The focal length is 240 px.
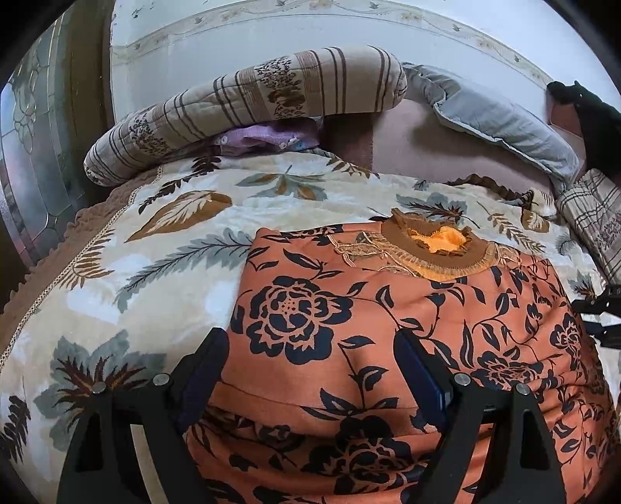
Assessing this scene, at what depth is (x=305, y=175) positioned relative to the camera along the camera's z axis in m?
0.425

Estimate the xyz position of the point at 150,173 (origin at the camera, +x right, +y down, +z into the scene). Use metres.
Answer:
(-0.368, -0.215, 0.428)

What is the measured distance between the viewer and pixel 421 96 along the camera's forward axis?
48.2 cm

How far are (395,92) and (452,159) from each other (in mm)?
227

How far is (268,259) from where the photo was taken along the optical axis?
0.207 meters

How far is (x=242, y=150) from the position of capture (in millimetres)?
420

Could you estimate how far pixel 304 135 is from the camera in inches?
17.35

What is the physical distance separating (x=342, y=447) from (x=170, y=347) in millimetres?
145

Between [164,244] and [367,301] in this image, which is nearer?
[367,301]

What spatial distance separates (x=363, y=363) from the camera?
0.142 m

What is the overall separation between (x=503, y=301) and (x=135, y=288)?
38.8 cm

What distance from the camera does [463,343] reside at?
160 mm

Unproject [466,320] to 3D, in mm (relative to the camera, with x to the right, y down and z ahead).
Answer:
(138, 47, 173)

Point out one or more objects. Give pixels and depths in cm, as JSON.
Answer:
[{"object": "leaf-patterned blanket", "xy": [155, 252], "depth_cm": 25.1}, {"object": "striped bolster", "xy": [241, 105], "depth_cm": 33.3}]

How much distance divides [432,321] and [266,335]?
0.421ft

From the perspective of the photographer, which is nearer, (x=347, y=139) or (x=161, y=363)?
(x=161, y=363)

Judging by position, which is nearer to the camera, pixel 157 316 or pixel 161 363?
pixel 161 363

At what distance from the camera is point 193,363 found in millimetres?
79
